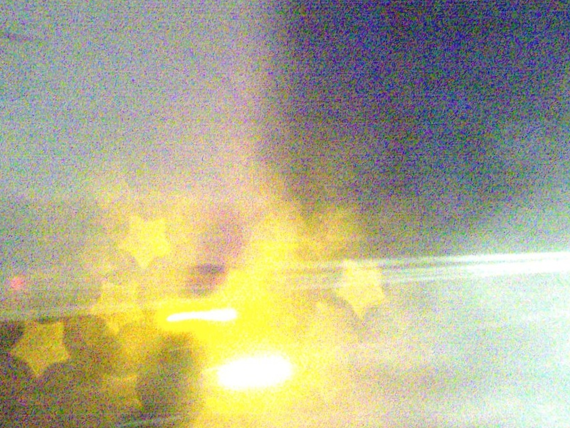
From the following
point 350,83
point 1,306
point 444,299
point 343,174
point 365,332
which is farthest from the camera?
point 444,299

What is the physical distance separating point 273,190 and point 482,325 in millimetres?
31286

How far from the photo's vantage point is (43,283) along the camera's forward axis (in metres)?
3.10

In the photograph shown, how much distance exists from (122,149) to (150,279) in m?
0.68

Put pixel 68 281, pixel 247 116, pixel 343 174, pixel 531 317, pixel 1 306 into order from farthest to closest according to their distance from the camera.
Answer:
pixel 247 116
pixel 531 317
pixel 343 174
pixel 68 281
pixel 1 306

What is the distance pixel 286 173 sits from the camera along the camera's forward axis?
134ft

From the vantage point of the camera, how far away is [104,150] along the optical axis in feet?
11.2

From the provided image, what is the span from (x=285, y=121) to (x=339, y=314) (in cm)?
2614

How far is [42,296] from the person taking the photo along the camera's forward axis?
3.10m

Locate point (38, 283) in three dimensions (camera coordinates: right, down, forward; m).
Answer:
(-1.14, 0.31, 3.09)

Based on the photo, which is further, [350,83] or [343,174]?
[343,174]

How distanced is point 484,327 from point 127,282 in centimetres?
777

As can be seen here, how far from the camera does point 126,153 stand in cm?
350

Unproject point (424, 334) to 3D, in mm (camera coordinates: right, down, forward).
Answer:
(1907, 1595, 9242)

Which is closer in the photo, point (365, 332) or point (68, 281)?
point (68, 281)

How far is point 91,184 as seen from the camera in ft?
11.1

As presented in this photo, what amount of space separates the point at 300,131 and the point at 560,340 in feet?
96.5

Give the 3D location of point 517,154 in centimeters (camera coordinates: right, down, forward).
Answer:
(1841, -452, 5389)

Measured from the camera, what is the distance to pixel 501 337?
9.09 m

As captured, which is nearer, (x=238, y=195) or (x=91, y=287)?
(x=91, y=287)

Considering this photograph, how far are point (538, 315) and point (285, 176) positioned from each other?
2984cm

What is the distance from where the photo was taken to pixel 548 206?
5555 cm

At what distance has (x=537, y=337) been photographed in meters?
9.08
